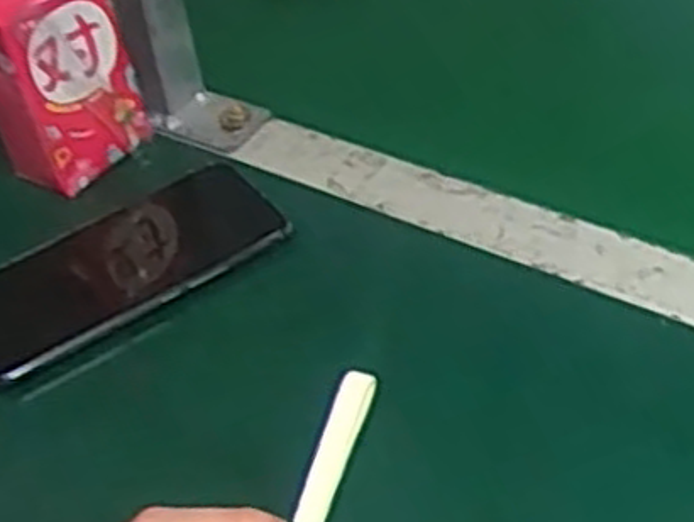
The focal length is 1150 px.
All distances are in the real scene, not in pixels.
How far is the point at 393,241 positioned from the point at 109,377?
0.149 metres

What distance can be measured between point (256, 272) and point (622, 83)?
1.519 ft

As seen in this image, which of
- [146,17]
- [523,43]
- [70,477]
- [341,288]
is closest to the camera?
[70,477]

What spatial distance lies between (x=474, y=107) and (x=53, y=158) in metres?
0.471

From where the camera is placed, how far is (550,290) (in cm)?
52.2

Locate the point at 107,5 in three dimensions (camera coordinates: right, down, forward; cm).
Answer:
(-12.1, -12.9, 59.4)

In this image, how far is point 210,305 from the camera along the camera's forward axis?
55.2 centimetres

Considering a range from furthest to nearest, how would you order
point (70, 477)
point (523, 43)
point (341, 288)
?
point (523, 43) > point (341, 288) > point (70, 477)

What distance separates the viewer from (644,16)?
85.1 centimetres

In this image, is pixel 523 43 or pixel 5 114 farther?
pixel 523 43

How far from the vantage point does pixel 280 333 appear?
0.535m

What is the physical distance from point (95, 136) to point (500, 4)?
39.7 cm

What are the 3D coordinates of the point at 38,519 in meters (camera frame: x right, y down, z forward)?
(-0.130, 0.109, 0.493)

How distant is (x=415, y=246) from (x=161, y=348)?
129mm

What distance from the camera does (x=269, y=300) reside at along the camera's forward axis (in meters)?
0.549

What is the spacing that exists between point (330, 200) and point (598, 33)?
0.379m

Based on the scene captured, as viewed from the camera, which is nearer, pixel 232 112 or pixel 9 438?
pixel 9 438

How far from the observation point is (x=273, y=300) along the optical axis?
1.800 feet

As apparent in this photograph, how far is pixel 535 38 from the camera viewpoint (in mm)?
905

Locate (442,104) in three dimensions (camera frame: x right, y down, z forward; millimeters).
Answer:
(83, -137, 1001)

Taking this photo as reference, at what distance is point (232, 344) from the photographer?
53.2 centimetres

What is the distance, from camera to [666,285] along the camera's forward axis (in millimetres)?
513
